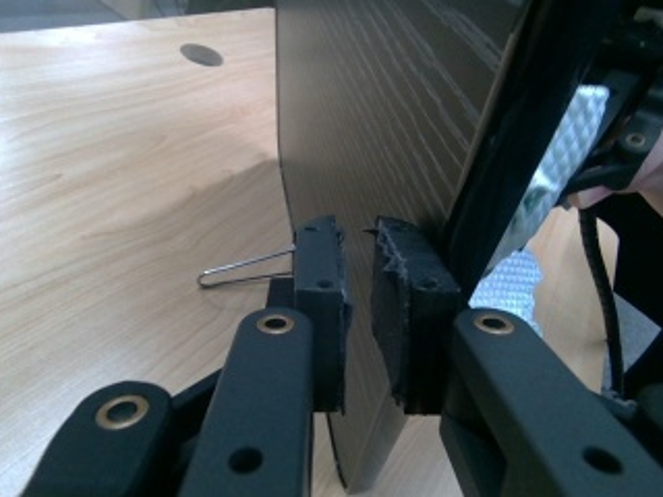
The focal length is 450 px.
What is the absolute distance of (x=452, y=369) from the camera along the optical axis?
0.248ft

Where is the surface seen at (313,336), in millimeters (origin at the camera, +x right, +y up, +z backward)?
(-3, -14, -73)

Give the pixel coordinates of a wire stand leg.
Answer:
(245, 268)

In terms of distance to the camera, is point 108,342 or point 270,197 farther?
point 270,197

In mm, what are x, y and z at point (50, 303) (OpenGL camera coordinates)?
(-158, -31, -244)

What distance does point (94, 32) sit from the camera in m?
0.454

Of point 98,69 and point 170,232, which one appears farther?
point 98,69

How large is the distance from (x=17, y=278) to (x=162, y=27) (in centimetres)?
38.8

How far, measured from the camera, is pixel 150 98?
16.18 inches

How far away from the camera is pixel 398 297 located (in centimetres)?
8.4

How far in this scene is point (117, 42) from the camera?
45.6 cm

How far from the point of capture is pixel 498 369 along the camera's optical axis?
0.062 meters

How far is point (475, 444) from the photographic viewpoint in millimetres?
71

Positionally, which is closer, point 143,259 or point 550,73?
point 550,73

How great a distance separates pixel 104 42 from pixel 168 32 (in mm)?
90

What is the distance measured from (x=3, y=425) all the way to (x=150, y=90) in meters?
0.324

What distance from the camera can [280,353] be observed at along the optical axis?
0.067 m

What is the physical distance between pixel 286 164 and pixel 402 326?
309 millimetres
